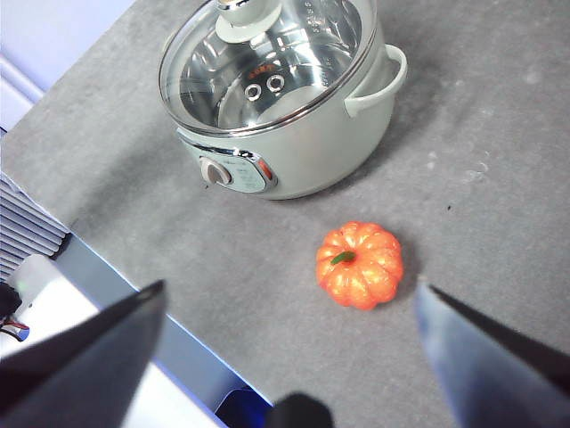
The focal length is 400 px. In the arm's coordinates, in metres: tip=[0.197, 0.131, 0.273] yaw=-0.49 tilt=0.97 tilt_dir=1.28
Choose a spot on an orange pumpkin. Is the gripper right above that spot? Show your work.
Orange pumpkin: pixel (359, 256)
Spot straight below the gripper: (373, 404)
Offset right in the image ≈ 0.006 m (as if seen from straight overhead; perspective puts the point's pixel left of the landing spot)
Offset up in the image ≈ 0.113 m
Image right, in the arm's axes = (cos(yaw), sin(yaw)) = (cos(-0.49), sin(-0.49)) = (0.882, -0.471)
Image up, in the arm's axes = (-sin(yaw), cos(yaw)) = (0.471, 0.882)
Move = offset right * image right + offset up * image up = 0.006 * (0.882, -0.471) + 0.113 * (0.471, 0.882) = (0.059, 0.097) m
Target = tip + move = (0.197, 0.131) + (0.059, 0.097) = (0.256, 0.228) m
Length of the move = sqrt(0.059^2 + 0.097^2) = 0.114 m
Lined up (within 0.02 m)? 0.114 >= 0.02, so no
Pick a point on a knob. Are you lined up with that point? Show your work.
Knob: pixel (215, 173)
Spot straight below the gripper: (373, 404)
Offset right in the image ≈ -0.133 m
Offset up in the image ≈ 0.210 m
Image right, in the arm's axes = (cos(yaw), sin(yaw)) = (cos(-0.49), sin(-0.49)) = (0.882, -0.471)
Image up, in the arm's axes = (-sin(yaw), cos(yaw)) = (0.471, 0.882)
Move = offset right * image right + offset up * image up = -0.133 * (0.882, -0.471) + 0.210 * (0.471, 0.882) = (-0.018, 0.248) m
Target = tip + move = (0.197, 0.131) + (-0.018, 0.248) = (0.179, 0.379) m
Length of the move = sqrt((-0.018)^2 + 0.248^2) = 0.249 m
Lined up (within 0.02 m)? 0.249 >= 0.02, so no
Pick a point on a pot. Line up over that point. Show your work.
Pot: pixel (280, 88)
Spot straight below the gripper: (373, 404)
Offset right in the image ≈ -0.081 m
Offset up in the image ≈ 0.381 m
Image right, in the arm's axes = (cos(yaw), sin(yaw)) = (cos(-0.49), sin(-0.49)) = (0.882, -0.471)
Image up, in the arm's axes = (-sin(yaw), cos(yaw)) = (0.471, 0.882)
Move = offset right * image right + offset up * image up = -0.081 * (0.882, -0.471) + 0.381 * (0.471, 0.882) = (0.108, 0.374) m
Target = tip + move = (0.197, 0.131) + (0.108, 0.374) = (0.305, 0.505) m
Length of the move = sqrt(0.108^2 + 0.374^2) = 0.389 m
Lined up before the move (within 0.02 m)? 0.389 >= 0.02, so no
